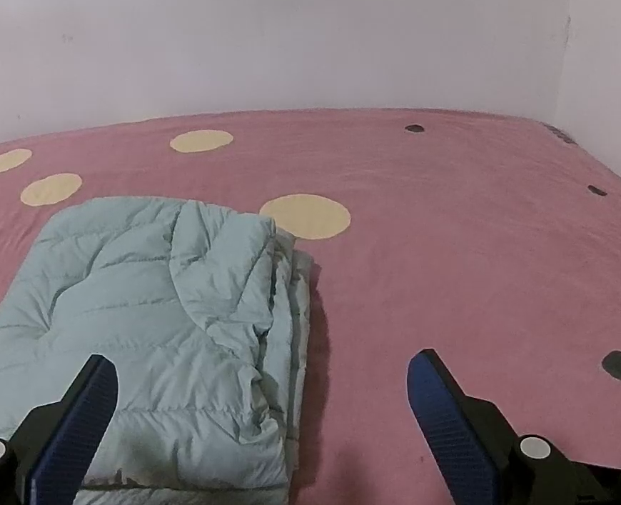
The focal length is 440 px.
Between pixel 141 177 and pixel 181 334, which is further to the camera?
pixel 141 177

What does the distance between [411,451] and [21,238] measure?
0.535 m

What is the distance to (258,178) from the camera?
2.048ft

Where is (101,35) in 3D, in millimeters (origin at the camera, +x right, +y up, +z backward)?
(-368, 393, -657)

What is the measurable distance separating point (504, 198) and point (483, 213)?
0.065 metres

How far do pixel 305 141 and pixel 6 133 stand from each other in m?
0.632

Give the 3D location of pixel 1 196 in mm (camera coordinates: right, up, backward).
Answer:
(-520, 95, -609)

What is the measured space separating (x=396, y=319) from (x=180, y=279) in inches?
7.86

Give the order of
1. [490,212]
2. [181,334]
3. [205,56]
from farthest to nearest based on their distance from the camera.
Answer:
[205,56] > [490,212] > [181,334]

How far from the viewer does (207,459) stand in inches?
8.82

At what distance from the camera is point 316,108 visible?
2.499ft

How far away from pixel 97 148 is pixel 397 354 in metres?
0.664

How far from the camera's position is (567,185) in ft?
2.128

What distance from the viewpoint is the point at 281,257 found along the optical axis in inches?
15.05

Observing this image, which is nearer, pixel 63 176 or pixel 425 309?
pixel 425 309

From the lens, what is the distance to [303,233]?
1.690 ft

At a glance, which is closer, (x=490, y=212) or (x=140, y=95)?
(x=490, y=212)

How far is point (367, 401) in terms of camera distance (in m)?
0.328

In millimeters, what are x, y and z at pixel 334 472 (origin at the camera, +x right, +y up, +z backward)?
(20, -151, -277)

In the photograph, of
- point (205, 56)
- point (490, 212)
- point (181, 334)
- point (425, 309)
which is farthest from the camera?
point (205, 56)

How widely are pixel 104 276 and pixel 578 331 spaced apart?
1.464 feet

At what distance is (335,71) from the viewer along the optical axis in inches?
28.30

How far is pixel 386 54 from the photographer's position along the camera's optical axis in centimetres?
70.6
